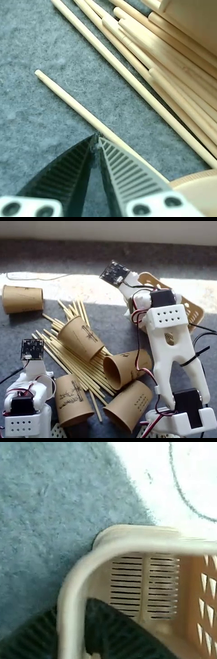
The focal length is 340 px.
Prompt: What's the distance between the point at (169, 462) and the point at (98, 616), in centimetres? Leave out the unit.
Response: 16.2

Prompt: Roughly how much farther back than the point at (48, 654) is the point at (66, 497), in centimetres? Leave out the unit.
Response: 12.7

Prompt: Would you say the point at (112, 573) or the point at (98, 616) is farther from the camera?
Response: point at (112, 573)

